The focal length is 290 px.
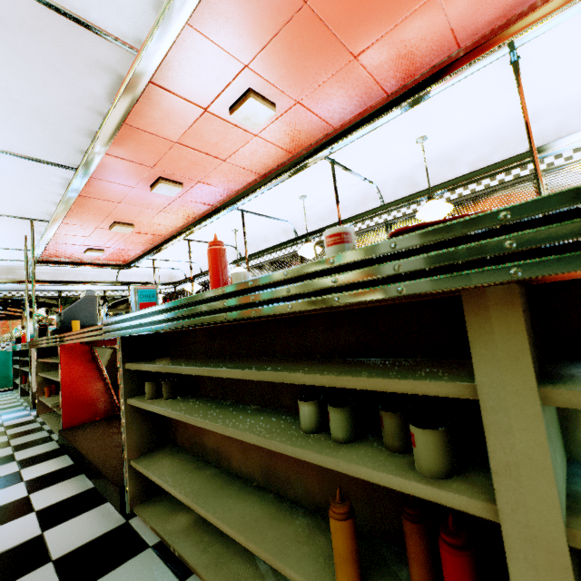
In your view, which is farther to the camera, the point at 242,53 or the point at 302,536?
the point at 242,53

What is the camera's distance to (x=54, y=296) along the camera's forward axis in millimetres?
8656

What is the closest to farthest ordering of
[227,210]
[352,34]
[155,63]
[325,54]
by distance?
[155,63], [352,34], [325,54], [227,210]

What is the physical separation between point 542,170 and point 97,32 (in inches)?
188

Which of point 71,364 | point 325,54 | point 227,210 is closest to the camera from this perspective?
point 325,54

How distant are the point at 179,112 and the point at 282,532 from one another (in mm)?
3437

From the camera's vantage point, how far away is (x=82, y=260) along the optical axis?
7.64 meters

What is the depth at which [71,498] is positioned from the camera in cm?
197

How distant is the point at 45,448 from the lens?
3004 millimetres

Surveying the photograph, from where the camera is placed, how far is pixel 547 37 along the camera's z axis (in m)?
2.42

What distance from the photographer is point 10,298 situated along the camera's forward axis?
7926 millimetres

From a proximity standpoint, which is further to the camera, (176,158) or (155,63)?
(176,158)

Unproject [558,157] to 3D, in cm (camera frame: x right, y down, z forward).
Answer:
(328, -162, 355)

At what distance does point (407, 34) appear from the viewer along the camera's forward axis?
2375 mm

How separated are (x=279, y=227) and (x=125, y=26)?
456 cm

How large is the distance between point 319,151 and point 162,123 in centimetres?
179

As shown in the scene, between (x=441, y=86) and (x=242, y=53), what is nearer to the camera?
(x=242, y=53)

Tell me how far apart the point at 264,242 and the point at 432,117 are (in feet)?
14.4

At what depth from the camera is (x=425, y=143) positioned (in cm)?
381

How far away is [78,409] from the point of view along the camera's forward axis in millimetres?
3219

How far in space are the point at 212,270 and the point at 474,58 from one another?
299 cm

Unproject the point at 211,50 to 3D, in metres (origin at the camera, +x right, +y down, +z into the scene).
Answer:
(-0.63, -1.92, 2.32)

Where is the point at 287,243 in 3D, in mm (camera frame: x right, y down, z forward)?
(-71, -1047, 6504)
